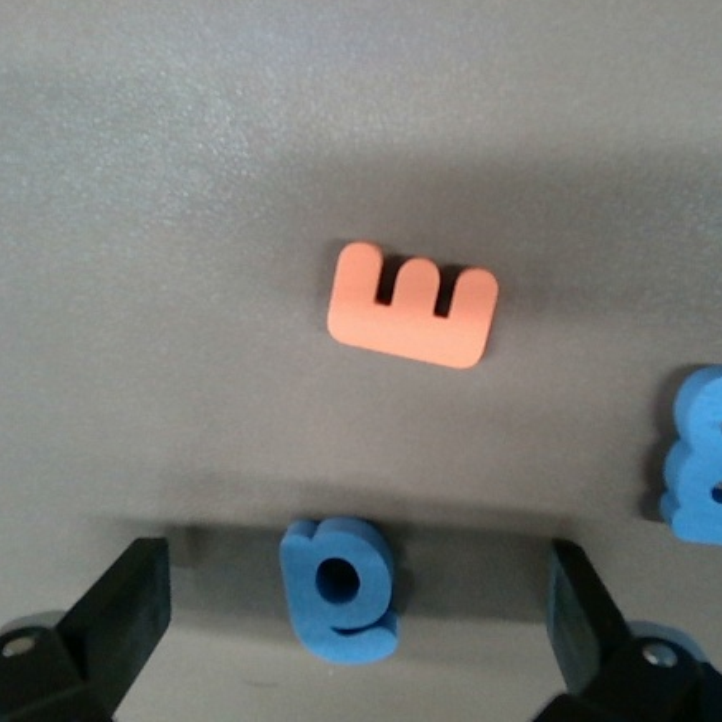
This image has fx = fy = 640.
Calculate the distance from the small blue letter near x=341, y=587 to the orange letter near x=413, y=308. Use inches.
2.7 inches

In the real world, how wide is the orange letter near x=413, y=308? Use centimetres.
2.0 centimetres

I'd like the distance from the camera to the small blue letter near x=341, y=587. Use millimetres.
146 millimetres

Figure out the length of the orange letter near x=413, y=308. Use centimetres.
3.2 centimetres

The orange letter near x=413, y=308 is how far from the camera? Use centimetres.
12.7 centimetres

